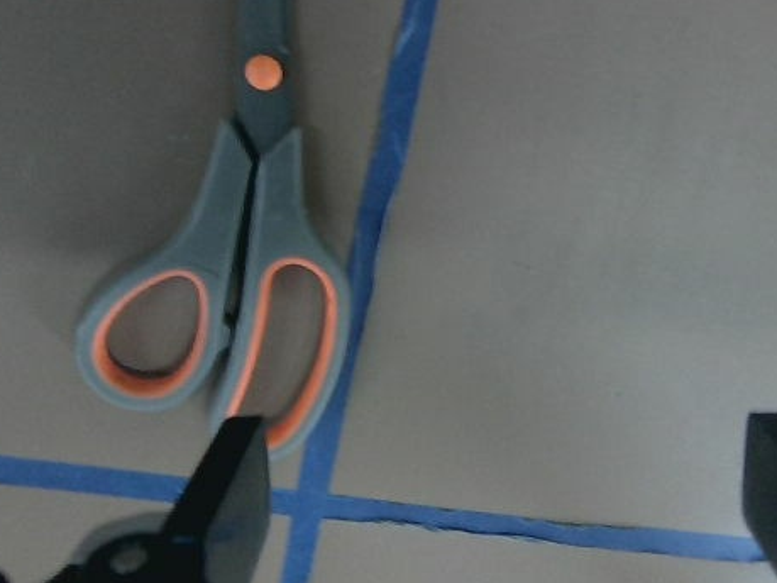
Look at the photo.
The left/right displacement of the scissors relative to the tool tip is 6.8 centimetres left.
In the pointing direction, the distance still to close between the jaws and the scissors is 7.4 centimetres.
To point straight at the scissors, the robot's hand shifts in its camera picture up.
